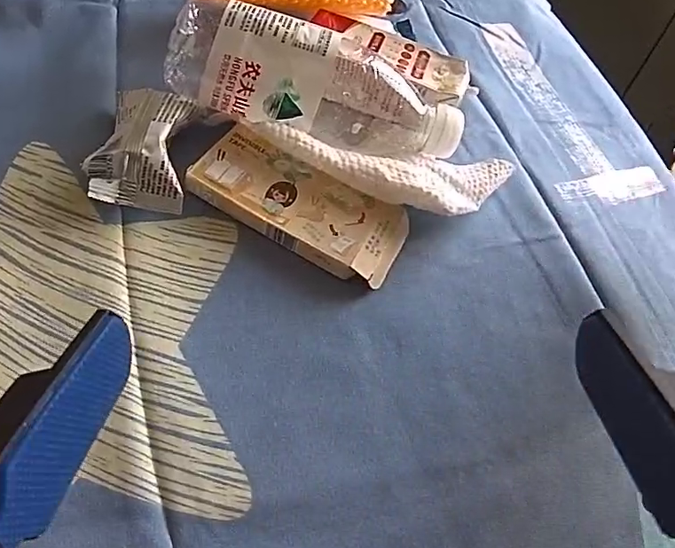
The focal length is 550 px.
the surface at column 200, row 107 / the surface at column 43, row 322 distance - 15 cm.
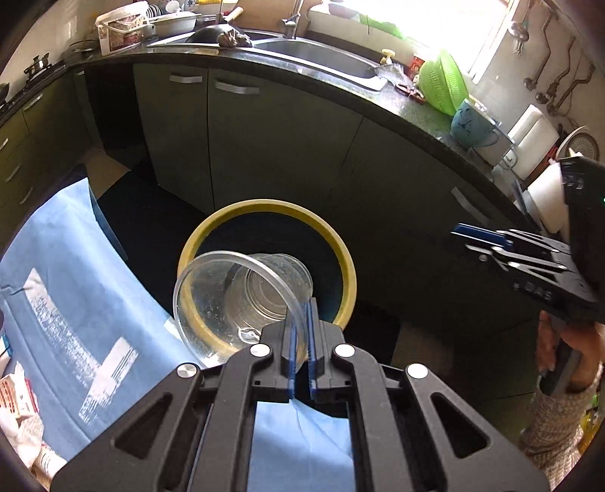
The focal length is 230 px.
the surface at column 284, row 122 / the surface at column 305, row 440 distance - 56 cm.
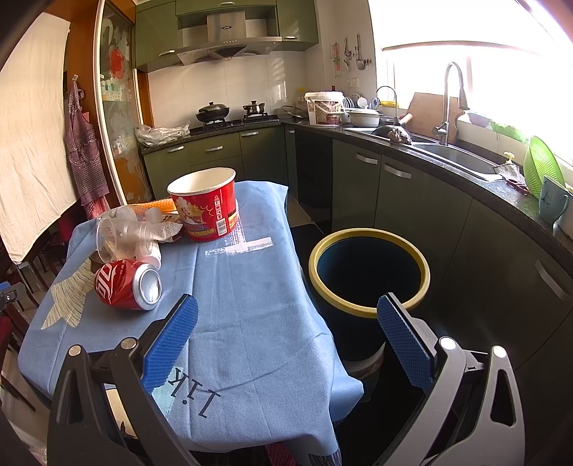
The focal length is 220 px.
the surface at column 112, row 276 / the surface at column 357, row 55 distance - 197 cm.
